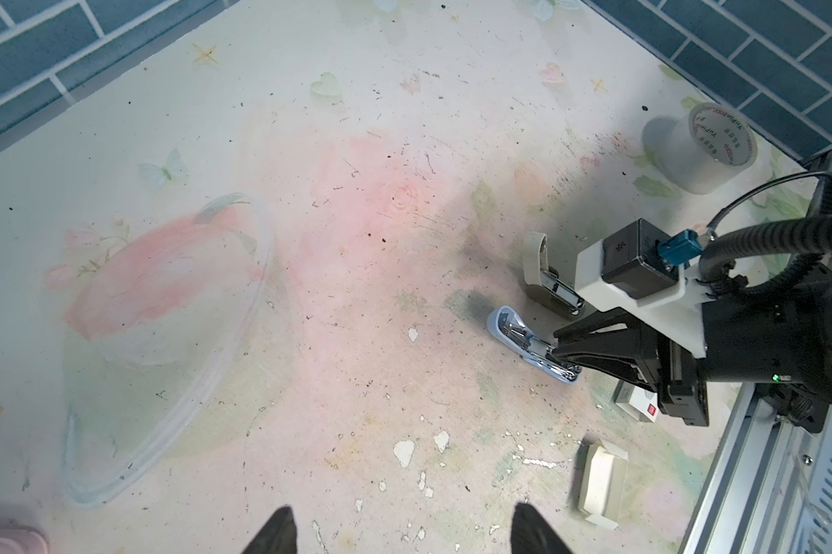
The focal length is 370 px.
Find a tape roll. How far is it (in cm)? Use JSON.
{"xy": [699, 147], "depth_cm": 42.7}
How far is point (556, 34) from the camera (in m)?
0.513
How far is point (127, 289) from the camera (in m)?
0.331
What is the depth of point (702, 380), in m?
0.242
